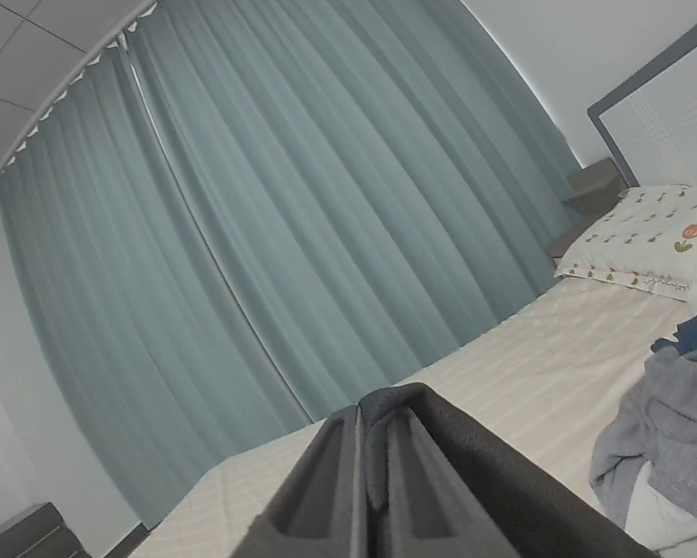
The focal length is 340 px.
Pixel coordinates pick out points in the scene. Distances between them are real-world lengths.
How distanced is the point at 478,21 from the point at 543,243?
1103mm

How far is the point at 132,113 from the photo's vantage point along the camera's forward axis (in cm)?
162.8

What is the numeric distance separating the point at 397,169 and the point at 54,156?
228.3 cm

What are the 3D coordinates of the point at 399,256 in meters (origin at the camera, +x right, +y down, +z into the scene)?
(0.224, -0.095, 1.470)

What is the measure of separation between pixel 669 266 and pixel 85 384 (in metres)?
2.822

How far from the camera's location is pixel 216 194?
158.0cm

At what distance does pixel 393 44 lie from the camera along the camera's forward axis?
1.371 metres

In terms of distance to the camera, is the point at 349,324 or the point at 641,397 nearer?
the point at 641,397

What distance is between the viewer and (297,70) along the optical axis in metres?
1.454

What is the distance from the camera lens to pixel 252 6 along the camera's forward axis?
145.5cm

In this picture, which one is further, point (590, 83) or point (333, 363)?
point (333, 363)

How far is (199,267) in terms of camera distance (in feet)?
5.352

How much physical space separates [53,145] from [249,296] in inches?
72.54

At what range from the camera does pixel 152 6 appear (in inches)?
61.15

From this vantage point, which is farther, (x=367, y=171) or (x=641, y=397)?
(x=367, y=171)

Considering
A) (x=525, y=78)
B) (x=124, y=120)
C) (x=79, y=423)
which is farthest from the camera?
(x=79, y=423)

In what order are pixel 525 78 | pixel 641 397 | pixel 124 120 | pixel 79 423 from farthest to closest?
pixel 79 423
pixel 124 120
pixel 525 78
pixel 641 397

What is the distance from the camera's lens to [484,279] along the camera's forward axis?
55.96 inches

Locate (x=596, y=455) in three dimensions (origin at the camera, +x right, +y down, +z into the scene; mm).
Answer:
(297, 226, 336)

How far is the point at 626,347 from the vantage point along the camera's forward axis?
1.769 feet

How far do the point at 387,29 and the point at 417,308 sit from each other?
1346mm

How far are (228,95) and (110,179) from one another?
880 millimetres

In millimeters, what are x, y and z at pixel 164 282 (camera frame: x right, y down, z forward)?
(-971, 39, 1679)
